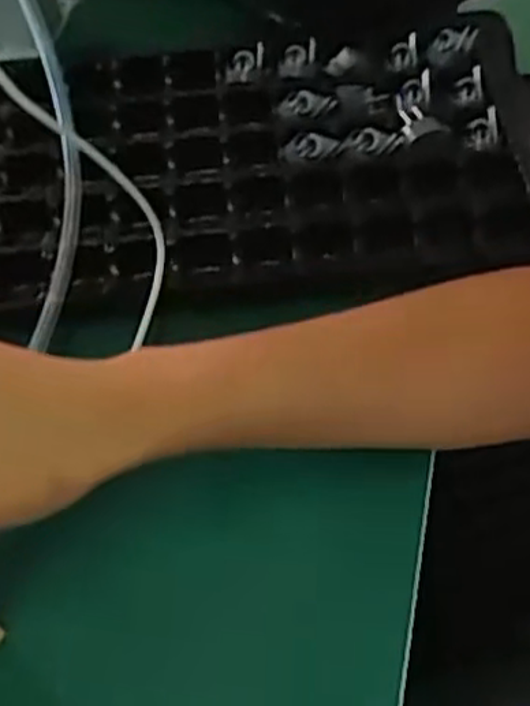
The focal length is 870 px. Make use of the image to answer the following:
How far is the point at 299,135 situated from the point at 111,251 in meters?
0.126

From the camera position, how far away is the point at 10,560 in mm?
385

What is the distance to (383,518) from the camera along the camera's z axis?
1.348ft

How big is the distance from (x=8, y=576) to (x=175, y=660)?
81 mm

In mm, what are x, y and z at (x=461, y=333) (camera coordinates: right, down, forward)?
(88, -9, 391)

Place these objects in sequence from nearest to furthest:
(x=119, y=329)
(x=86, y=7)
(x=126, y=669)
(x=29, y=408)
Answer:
(x=29, y=408)
(x=126, y=669)
(x=119, y=329)
(x=86, y=7)

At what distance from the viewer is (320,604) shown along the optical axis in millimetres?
403

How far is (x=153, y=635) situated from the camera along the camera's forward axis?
39.3 cm

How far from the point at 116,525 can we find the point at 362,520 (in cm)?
11.3

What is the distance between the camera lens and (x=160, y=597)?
0.397 meters

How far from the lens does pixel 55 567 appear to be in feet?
1.278

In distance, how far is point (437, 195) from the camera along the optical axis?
472mm

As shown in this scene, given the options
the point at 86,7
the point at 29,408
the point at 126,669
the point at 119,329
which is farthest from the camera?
the point at 86,7

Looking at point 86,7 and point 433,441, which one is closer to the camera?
point 433,441

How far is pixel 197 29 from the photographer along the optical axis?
0.627m

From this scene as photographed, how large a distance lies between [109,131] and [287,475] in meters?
0.247

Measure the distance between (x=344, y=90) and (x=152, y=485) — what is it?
0.870ft

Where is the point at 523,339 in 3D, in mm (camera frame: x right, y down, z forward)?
(116, -6, 390)

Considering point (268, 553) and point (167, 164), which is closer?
point (268, 553)

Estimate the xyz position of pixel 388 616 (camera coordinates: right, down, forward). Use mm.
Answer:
(56, 118, 400)

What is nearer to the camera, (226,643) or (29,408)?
(29,408)

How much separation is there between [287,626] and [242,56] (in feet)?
1.089

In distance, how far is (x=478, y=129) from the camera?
1.627 ft
